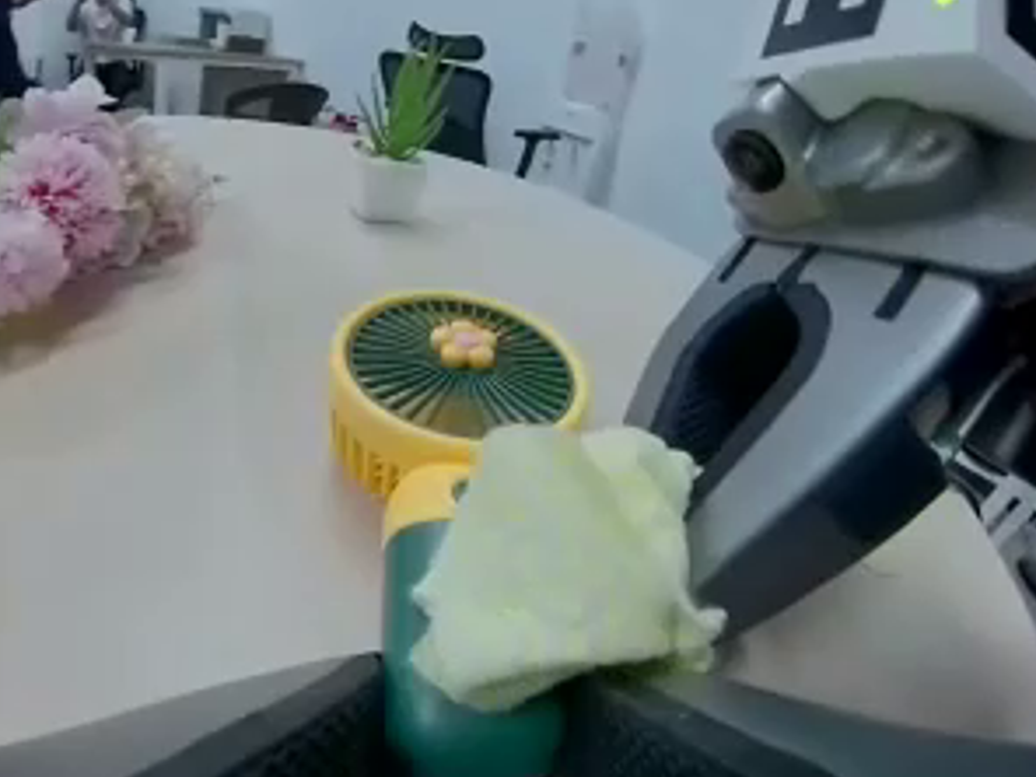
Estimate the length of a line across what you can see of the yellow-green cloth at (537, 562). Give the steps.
Physical size ≈ 4.9 cm
Edges: (421, 585), (683, 535)
Size in pixels = √((683 - 421)² + (585 - 535)²) = 267 px
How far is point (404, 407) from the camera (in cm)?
13.6
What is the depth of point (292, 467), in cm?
16.1
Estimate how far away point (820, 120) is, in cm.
10.0
